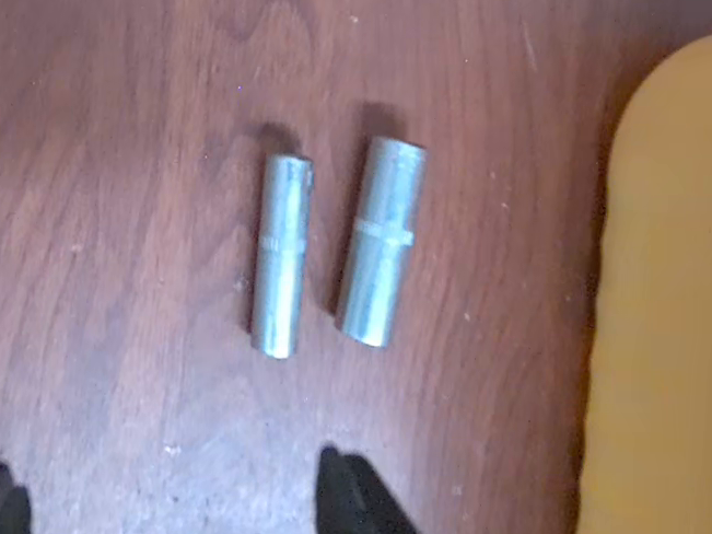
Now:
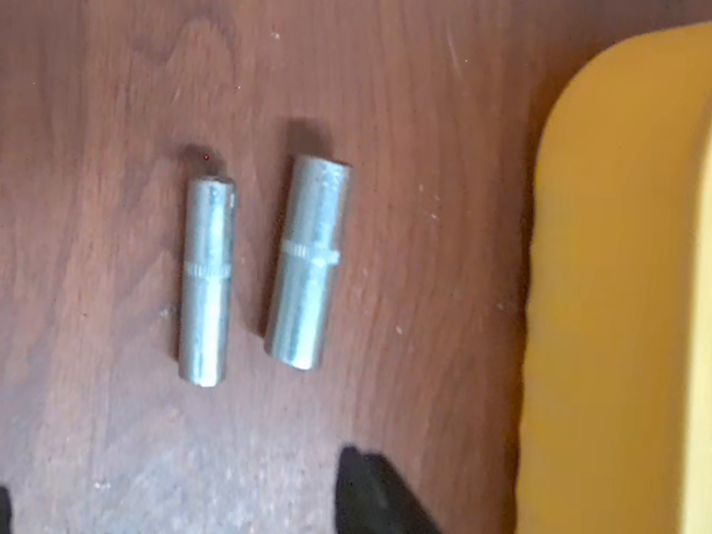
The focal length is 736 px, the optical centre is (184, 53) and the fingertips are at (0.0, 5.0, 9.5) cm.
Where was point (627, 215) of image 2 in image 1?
[710, 208]
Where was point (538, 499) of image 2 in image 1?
[603, 493]
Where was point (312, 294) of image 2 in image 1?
[384, 273]
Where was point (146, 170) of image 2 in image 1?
[224, 145]
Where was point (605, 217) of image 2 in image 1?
[685, 210]
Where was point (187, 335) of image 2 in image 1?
[261, 307]
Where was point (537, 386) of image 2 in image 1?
[604, 380]
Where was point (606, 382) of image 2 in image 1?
[684, 374]
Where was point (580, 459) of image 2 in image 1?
[653, 451]
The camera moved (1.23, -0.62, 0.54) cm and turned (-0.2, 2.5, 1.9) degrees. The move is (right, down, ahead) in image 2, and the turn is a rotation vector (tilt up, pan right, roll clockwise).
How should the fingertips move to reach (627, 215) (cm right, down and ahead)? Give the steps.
Match in image 1: (710, 208)
Lens distortion: small
Corrected for the turn = (710, 208) rotated by (0.2, -2.5, -1.9) degrees = (667, 184)
Parallax in x = 667 - 627 = 40 px
Pixels from centre = 667 - 184 = 483 px
Depth = (focal length · move right - pixels from centre · move ahead) / parallax = (736 · 1.23 - 483 · 0.54) / 40 = (905.28 - 260.82) / 40 = 644.46 / 40 = 16.1 cm
Right of the camera ≈ 9.7 cm
Down from the camera ≈ 3.3 cm
From the fingertips = (right, down, depth) - fingertips = (9.7, 3.3, 16.1) - (0.0, 5.0, 9.5) = (9.7, -1.7, 6.6) cm
Between the fingers? no
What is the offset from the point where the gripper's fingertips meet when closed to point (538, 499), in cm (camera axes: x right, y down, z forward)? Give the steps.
Match in image 1: (603, 493)
Lens distortion: small
Corrected for the turn = (603, 493) rotated by (0.2, -2.5, -1.9) degrees = (574, 466)
Parallax in x = 574 - 538 = 36 px
Pixels from centre = 574 - 184 = 390 px
Depth = (focal length · move right - pixels from centre · move ahead) / parallax = (736 · 1.23 - 390 · 0.54) / 36 = (905.28 - 210.6) / 36 = 694.68 / 36 = 19.3 cm
Right of the camera ≈ 9.3 cm
Down from the camera ≈ 11.0 cm
From the fingertips = (right, down, depth) - fingertips = (9.3, 11.0, 19.3) - (0.0, 5.0, 9.5) = (9.3, 6.0, 9.8) cm
Between the fingers? no
